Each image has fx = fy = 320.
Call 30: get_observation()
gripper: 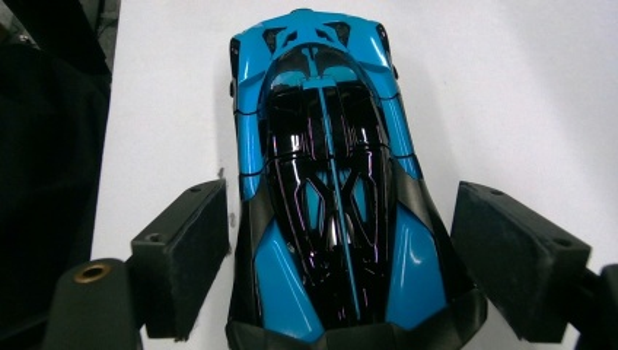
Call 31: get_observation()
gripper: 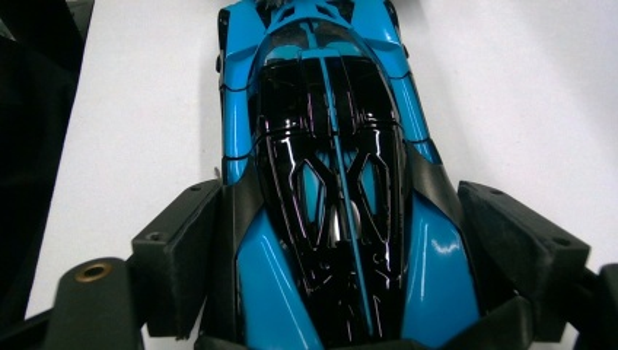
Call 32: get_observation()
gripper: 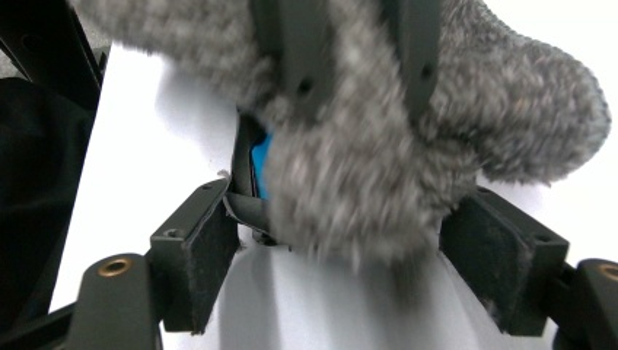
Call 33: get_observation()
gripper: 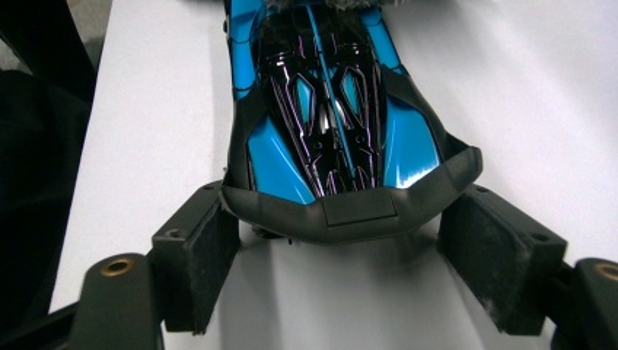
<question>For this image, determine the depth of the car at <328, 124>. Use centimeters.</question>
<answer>8.3</answer>
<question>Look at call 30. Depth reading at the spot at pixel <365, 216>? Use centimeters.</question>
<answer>8.6</answer>
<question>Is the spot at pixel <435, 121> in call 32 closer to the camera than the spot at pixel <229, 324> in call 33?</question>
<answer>Yes</answer>
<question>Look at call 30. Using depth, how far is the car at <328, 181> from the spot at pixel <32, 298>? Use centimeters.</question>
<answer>19.0</answer>
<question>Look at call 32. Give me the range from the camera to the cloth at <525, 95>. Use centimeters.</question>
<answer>7.4</answer>
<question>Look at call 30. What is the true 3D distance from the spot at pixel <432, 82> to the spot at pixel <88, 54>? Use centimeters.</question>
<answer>41.8</answer>
